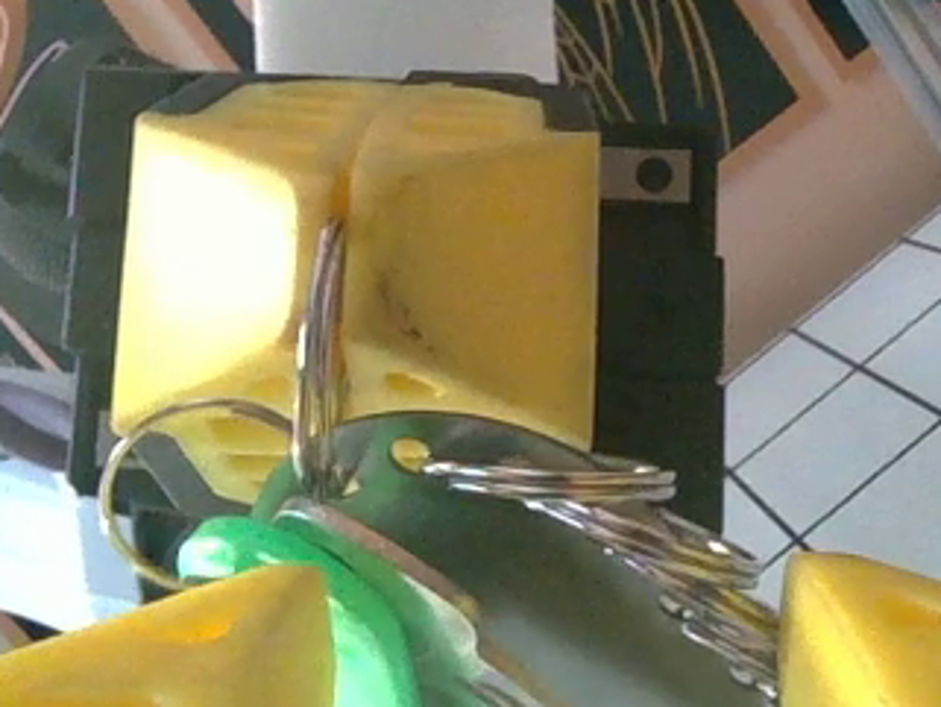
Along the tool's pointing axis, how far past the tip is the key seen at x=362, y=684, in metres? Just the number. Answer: 0.008
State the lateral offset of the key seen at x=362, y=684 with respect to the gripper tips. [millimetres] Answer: left by 18
